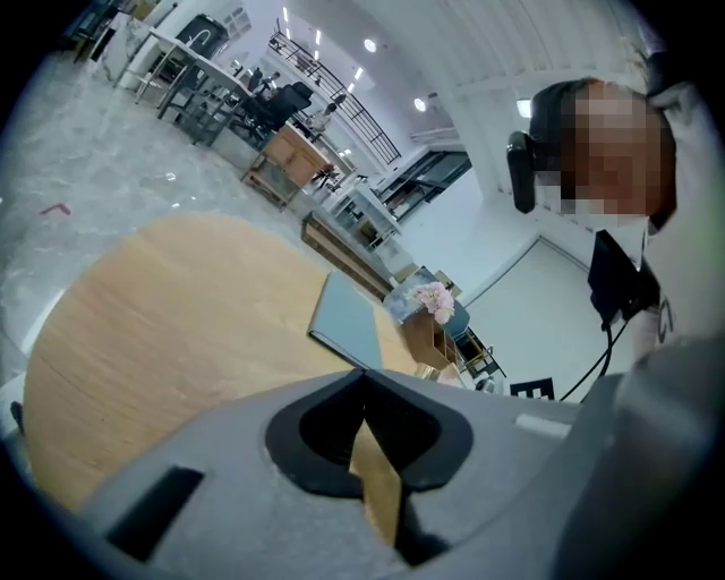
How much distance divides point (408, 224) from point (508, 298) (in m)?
2.66

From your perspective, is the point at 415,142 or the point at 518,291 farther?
the point at 415,142

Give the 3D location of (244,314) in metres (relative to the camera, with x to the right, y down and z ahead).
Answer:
(-0.125, 0.033, 0.157)

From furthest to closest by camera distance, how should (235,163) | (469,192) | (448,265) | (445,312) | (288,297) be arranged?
(469,192)
(448,265)
(235,163)
(445,312)
(288,297)

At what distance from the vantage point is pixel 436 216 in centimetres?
336.3

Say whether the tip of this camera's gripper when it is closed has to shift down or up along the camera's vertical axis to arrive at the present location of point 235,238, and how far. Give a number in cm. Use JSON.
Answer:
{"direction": "up", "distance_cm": 12.0}

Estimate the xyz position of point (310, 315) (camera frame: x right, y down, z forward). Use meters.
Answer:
(-0.077, 0.048, 0.246)

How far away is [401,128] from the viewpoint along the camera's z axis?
5.56 metres

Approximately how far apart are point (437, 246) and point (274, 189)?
2.75m

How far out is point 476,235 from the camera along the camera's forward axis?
2.51 m

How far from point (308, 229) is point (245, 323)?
1.80 metres

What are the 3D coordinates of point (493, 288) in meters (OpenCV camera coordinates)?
(1.915, 0.073, 2.132)

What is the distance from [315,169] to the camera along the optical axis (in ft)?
5.09

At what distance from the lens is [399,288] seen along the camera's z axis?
234.7cm

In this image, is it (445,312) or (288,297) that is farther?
(445,312)

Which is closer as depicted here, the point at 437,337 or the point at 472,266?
the point at 437,337

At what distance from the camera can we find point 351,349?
252 mm

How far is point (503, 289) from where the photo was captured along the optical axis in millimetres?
2023

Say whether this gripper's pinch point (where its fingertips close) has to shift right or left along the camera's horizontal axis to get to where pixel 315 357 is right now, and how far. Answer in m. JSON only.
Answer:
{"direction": "left", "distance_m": 0.066}

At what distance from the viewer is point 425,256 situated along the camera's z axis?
119.76 inches

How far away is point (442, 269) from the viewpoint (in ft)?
8.74

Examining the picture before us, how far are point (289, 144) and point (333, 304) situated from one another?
1.86 m

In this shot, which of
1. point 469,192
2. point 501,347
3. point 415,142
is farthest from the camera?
point 415,142

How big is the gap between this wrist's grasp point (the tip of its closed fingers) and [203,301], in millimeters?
163

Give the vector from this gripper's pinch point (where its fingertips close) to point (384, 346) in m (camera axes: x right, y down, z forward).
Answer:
(0.043, 0.090, 0.263)

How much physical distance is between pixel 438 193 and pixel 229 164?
4.76m

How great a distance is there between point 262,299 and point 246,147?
7.810 ft
